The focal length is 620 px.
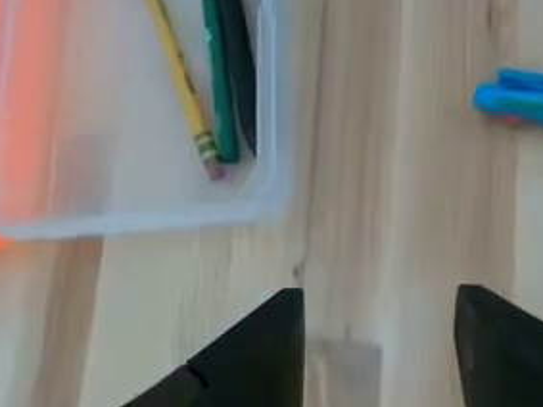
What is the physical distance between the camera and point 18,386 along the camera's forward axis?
289 mm

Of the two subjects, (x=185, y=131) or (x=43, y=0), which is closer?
(x=185, y=131)

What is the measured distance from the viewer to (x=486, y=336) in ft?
0.279

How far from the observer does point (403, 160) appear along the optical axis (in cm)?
22.7

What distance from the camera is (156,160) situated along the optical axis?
279 mm

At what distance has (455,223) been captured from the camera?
0.698 ft

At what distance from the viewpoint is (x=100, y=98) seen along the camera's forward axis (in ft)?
0.991

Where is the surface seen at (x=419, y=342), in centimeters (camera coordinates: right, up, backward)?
(5.1, -4.8, -21.0)

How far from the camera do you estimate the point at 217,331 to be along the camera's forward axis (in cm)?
24.7

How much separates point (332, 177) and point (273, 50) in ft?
0.176

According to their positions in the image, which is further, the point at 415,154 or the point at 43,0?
the point at 43,0

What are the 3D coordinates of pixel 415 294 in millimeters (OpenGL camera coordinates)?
(51, -32, -214)

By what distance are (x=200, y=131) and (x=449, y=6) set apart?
0.112 metres

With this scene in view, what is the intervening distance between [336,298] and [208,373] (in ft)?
0.520

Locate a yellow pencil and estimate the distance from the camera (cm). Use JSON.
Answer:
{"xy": [164, 22], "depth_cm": 29.1}

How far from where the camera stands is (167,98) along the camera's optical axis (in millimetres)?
284

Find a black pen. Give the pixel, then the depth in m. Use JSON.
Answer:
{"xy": [227, 0], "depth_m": 0.271}

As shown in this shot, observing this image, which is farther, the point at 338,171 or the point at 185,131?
the point at 185,131

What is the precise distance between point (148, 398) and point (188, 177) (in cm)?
20.5
